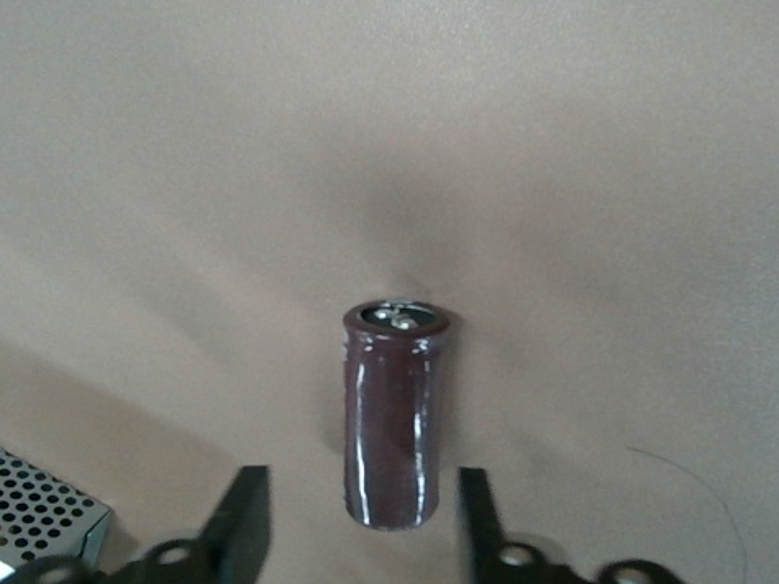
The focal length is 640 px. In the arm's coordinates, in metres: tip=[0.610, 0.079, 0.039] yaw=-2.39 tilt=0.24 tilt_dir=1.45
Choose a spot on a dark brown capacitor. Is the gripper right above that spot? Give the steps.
Dark brown capacitor: at (394, 414)
Spot straight below the gripper: (371, 495)
Gap right in the picture ≈ 0.007 m
Gap up in the picture ≈ 0.025 m
Picture right, in the arm's axes = (cos(yaw), sin(yaw)) = (cos(-2.39), sin(-2.39)) = (-0.731, -0.683)
Picture up, in the arm's axes = (-sin(yaw), cos(yaw)) = (0.683, -0.731)
Move = gap right × picture right + gap up × picture up = 0.007 × (-0.731, -0.683) + 0.025 × (0.683, -0.731) = (0.012, -0.023) m
Target = tip + move = (0.610, 0.079) + (0.012, -0.023) = (0.622, 0.056) m
Length of the move = √(0.012² + (-0.023)²) = 0.026 m
Lined up (within 0.02 m)? 0.026 ≥ 0.02, so no
